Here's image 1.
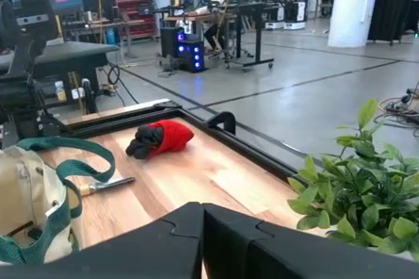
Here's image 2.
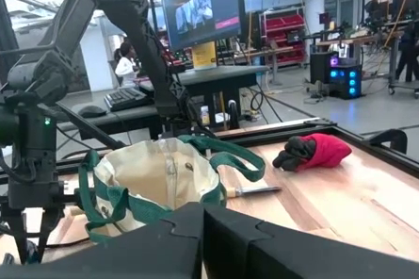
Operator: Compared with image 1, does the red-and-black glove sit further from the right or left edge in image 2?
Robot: Left
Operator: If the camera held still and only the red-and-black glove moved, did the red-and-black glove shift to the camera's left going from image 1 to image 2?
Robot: No
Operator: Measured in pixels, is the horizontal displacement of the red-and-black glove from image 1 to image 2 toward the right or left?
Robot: Right
